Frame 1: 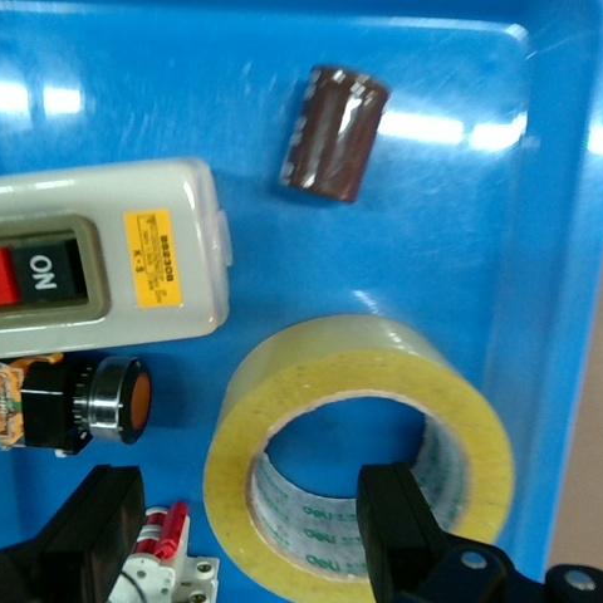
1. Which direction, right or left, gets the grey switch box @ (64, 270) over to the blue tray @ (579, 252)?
right
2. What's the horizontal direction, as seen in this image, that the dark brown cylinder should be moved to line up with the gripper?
left
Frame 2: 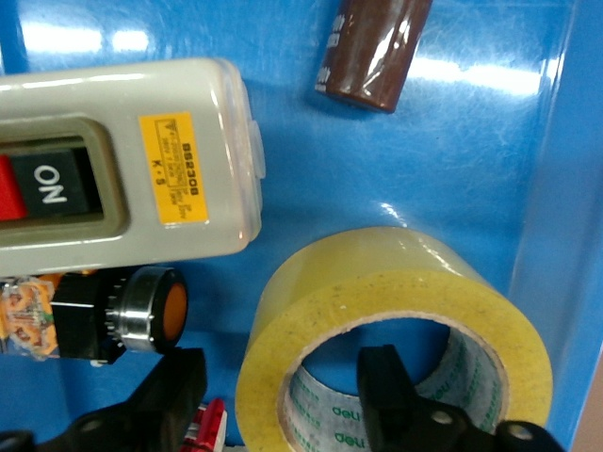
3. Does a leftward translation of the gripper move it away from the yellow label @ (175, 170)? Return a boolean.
false
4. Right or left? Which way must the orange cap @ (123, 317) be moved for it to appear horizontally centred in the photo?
right
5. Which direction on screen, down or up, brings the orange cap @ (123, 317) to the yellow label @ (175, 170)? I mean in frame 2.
up
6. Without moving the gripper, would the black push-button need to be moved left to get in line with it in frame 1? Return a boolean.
false
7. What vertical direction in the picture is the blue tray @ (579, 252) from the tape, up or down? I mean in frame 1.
up
